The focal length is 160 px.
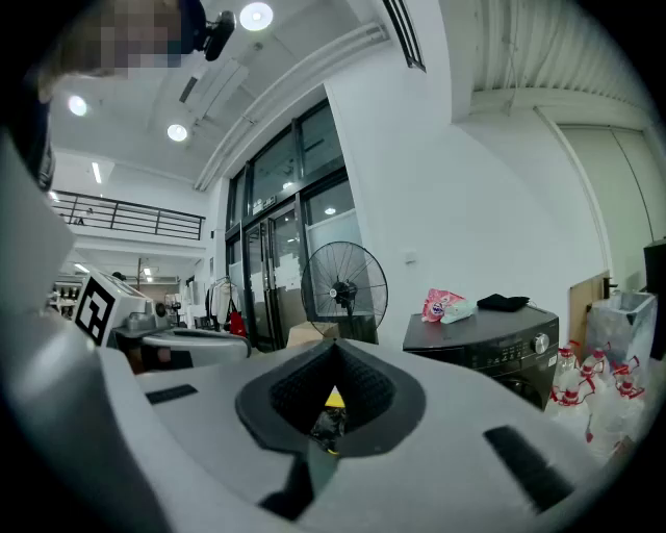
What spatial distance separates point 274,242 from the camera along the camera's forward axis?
2.610 metres

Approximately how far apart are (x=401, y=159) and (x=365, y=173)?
1.217 ft

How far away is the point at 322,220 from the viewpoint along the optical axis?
216.0cm

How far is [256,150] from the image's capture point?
3169 millimetres

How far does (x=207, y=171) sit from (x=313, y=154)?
3.481 m

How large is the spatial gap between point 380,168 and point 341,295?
1.256 m

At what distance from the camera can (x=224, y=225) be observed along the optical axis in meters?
3.570

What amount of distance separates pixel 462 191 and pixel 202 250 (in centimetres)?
554.1

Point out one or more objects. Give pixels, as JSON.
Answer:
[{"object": "round knob", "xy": [540, 343]}]

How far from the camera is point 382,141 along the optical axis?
4.461 feet

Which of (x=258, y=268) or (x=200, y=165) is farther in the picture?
(x=200, y=165)

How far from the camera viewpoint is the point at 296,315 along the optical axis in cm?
227.2

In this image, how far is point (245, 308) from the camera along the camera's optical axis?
281.7cm

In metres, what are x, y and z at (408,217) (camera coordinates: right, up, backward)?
(0.638, 0.395, -1.242)

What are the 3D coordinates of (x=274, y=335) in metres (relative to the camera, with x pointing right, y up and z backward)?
(-0.998, -1.215, -2.404)

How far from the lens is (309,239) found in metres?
2.212

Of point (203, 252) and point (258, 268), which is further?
point (203, 252)

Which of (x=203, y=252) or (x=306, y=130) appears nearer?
(x=306, y=130)
